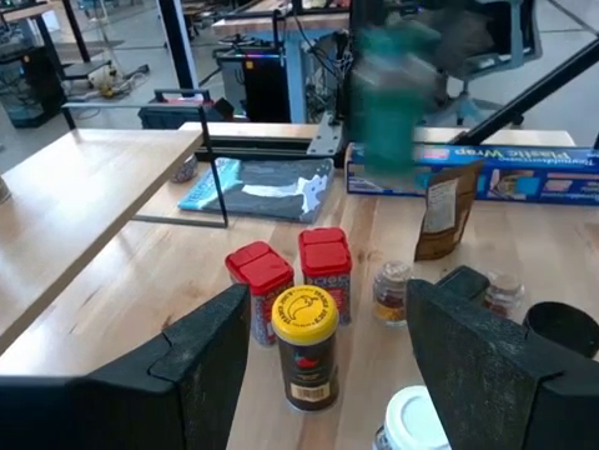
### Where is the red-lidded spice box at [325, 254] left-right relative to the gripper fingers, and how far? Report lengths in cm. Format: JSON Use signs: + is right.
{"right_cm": 2.5}

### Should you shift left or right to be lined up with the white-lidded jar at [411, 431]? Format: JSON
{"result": "right"}

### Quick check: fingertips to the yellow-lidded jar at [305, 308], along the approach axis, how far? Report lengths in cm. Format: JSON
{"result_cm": 16.7}

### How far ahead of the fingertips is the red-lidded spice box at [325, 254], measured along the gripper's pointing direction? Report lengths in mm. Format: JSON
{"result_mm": 262}

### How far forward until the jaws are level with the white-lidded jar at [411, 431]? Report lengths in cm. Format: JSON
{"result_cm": 7.5}

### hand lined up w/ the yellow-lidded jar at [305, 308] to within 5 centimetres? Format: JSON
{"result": false}

